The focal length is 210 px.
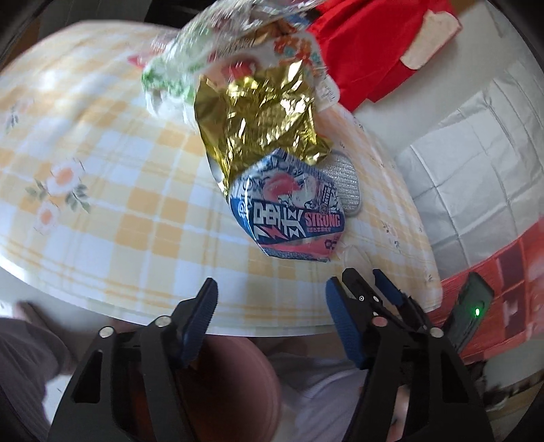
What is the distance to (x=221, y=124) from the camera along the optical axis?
15.7 cm

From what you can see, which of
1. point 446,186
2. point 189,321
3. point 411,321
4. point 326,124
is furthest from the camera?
point 446,186

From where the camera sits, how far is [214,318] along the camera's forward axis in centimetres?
13.5

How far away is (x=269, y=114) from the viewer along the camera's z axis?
182mm

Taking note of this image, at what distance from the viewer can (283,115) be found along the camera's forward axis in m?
0.187

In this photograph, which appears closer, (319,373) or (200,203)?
(200,203)

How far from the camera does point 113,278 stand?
0.107 m

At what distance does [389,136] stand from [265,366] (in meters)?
0.817

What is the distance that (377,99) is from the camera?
49.6cm

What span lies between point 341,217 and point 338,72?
19.84 inches

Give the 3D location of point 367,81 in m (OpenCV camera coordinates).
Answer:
(0.280, -0.416, 0.450)

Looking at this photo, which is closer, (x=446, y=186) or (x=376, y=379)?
(x=376, y=379)

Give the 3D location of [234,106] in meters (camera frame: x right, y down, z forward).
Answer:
(-0.032, -0.105, 0.160)

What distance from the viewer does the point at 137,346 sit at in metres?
0.060

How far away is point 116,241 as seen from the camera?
4.64 inches

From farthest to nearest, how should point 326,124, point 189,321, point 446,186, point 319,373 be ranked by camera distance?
point 446,186 → point 326,124 → point 319,373 → point 189,321

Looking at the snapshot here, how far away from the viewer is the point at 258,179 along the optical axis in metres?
0.162

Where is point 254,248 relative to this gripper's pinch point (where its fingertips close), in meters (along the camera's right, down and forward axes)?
(-0.013, -0.015, 0.049)

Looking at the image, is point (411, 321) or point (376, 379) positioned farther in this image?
point (411, 321)

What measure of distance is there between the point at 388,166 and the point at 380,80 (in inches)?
10.62

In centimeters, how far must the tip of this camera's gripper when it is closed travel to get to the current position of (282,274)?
5.4

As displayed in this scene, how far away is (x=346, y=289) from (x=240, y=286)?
0.128m

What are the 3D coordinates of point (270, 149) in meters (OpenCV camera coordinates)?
(0.000, -0.073, 0.191)

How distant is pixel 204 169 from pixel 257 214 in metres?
0.072

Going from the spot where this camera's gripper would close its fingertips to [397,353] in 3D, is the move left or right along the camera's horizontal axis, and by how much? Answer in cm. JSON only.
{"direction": "right", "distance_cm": 4.7}

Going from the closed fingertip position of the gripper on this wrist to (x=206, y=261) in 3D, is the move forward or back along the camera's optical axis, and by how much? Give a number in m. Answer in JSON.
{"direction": "forward", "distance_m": 0.020}

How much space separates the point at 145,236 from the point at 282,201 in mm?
114
